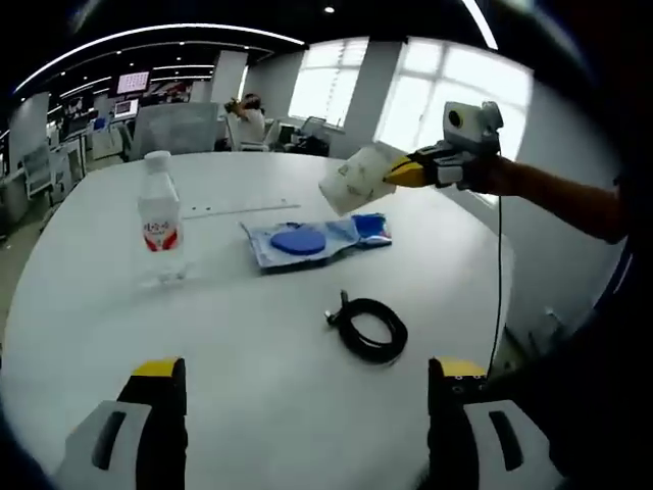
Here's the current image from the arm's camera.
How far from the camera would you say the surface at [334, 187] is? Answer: about 25.1 centimetres
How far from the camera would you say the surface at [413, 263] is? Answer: about 45.0 centimetres
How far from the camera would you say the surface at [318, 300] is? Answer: about 31.7 centimetres
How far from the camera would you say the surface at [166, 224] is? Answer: about 21.2 centimetres
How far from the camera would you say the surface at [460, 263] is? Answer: about 52.4 centimetres
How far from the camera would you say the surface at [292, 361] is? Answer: about 23.6 centimetres
